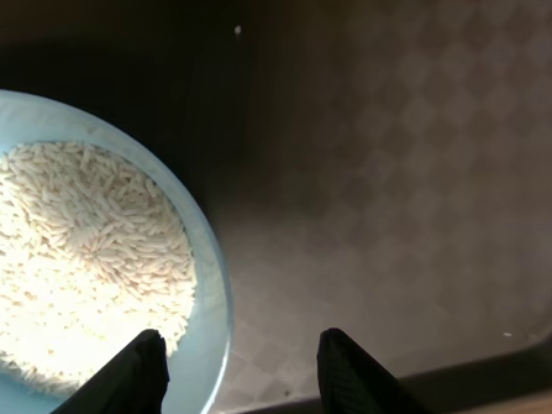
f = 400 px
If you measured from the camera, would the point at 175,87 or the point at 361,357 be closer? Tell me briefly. That would be the point at 361,357.
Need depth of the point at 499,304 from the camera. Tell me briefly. About 7.2 inches from the camera.
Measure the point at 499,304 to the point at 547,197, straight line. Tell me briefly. I'd say 2.0 inches.
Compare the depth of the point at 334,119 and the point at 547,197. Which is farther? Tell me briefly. The point at 547,197.
